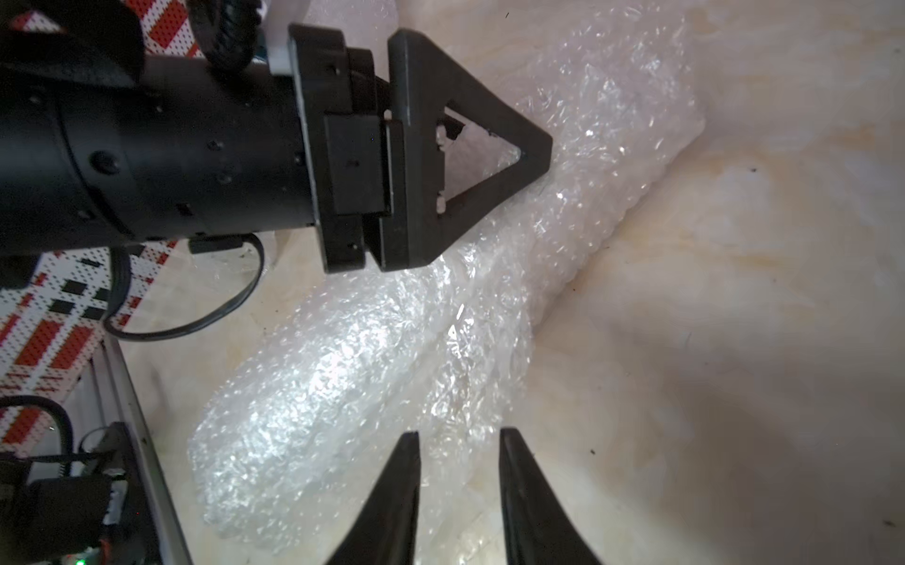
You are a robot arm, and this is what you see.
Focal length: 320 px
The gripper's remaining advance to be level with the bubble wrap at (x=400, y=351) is 5.4 cm.
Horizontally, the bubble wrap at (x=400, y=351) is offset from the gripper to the left.
